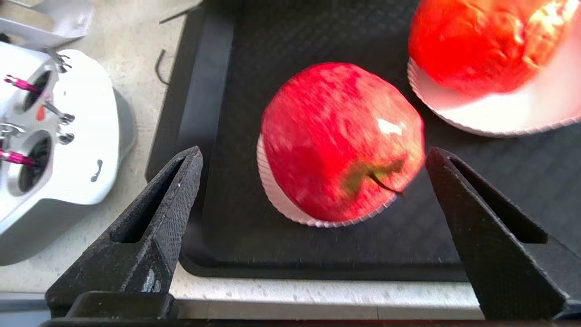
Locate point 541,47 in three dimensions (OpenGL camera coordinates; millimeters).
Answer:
(125, 59, -145)

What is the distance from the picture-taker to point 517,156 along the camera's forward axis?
167 millimetres

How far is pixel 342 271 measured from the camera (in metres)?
0.17

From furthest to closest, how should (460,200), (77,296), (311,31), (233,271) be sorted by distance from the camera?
(311,31) → (233,271) → (460,200) → (77,296)

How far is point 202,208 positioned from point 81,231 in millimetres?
135

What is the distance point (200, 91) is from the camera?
0.834 ft

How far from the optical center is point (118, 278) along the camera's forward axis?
0.212 ft

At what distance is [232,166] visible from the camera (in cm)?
23.5

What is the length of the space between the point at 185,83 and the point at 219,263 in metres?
0.15

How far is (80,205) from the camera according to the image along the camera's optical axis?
238 millimetres

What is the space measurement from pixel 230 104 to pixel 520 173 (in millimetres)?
215

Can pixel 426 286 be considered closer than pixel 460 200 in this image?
No

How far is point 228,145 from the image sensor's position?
0.801ft

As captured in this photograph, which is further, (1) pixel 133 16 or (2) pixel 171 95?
(1) pixel 133 16

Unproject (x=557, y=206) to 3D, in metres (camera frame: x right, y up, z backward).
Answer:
(0.139, -0.022, -0.152)

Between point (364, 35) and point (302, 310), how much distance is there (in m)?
0.21

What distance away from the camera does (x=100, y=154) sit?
24.3cm

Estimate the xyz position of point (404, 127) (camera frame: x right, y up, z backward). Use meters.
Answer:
(0.051, 0.017, -0.131)

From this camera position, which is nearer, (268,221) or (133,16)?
(268,221)

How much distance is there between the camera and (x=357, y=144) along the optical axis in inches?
4.88

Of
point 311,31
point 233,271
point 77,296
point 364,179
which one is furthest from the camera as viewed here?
point 311,31

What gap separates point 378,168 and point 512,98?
11.4cm

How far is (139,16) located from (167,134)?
0.832 ft
